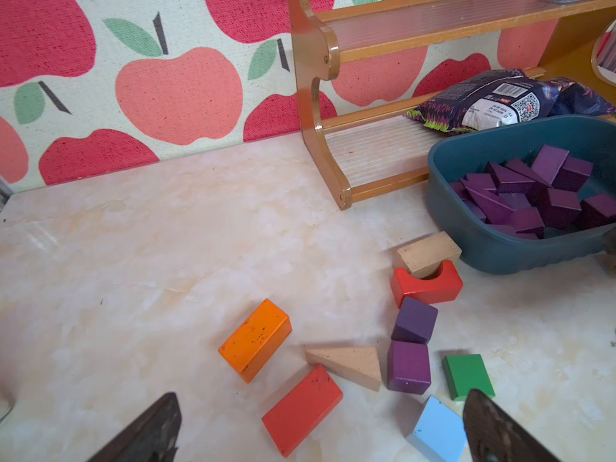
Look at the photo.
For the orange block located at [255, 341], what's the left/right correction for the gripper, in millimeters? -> 54 mm left.
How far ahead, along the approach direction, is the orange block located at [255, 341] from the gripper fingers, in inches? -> Around 4.5 in.
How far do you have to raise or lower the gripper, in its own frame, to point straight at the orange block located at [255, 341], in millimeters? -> 88 mm down.
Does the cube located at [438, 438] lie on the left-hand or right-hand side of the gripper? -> Right.
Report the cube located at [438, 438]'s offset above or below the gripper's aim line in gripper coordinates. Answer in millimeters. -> 107 mm down.
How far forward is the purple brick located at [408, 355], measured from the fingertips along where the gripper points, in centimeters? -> Around 9.9 cm.
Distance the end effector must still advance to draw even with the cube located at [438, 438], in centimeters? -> Around 5.1 cm.
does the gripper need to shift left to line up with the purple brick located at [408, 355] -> No.
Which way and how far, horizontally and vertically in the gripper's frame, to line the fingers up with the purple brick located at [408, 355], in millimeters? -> 72 mm right, 87 mm down.
